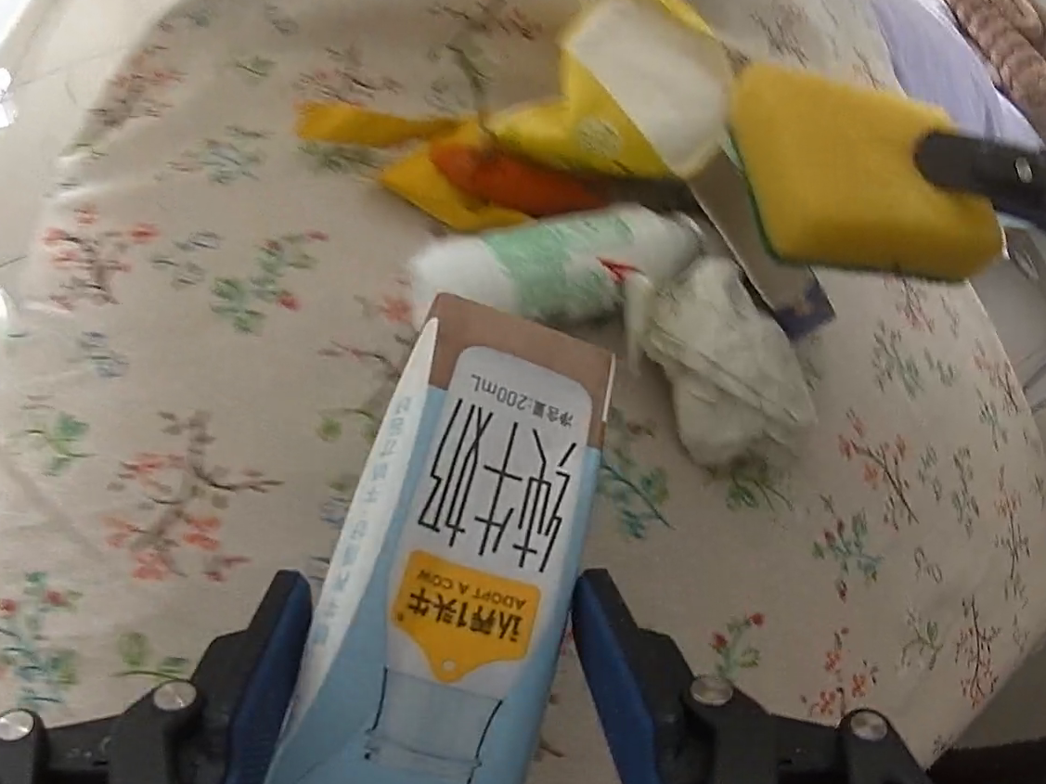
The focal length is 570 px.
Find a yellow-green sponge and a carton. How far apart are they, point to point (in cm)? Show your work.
Yellow-green sponge: at (842, 193), depth: about 11.0 cm
Carton: at (440, 620), depth: about 10.3 cm
Difference in the image plane: about 14.1 cm
Depth difference = 11.0 - 10.3 = 0.7 cm
Straight-line distance = sqrt(difference in the image plane^2 + depth difference^2) = sqrt(14.1^2 + 0.7^2) = 14.1 cm
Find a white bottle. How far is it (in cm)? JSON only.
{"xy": [563, 268], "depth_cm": 18.0}
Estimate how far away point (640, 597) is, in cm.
16.9
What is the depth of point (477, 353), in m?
0.130
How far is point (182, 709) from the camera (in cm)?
6.9
